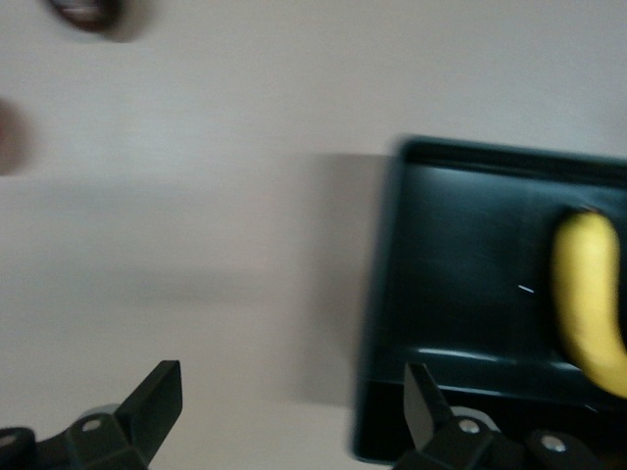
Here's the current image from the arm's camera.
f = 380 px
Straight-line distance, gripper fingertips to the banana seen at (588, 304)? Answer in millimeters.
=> Approximately 284 mm
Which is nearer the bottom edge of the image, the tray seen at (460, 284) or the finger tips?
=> The finger tips
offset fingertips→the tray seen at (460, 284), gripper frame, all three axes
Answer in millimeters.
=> Right 147 mm, up 2 mm and forward 197 mm
